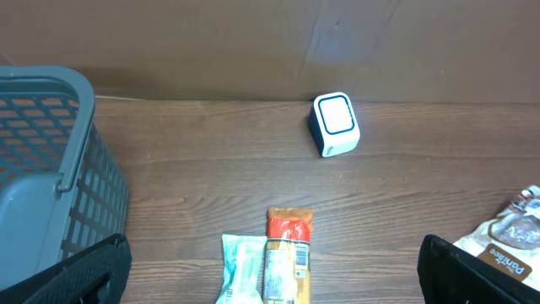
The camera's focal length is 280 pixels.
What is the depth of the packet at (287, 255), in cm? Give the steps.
Physical size ≈ 8.1 cm
Edge pixels: (266, 255), (309, 257)
Apparent size = √((309 − 266)² + (257 − 255)²) = 43 px
Distance from the camera = focal length × physical size ÷ apparent size = 280 × 8.1 ÷ 43 = 52.7 cm
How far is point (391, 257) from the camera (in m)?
0.550
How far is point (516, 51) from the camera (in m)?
0.606
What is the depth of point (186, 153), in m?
0.619
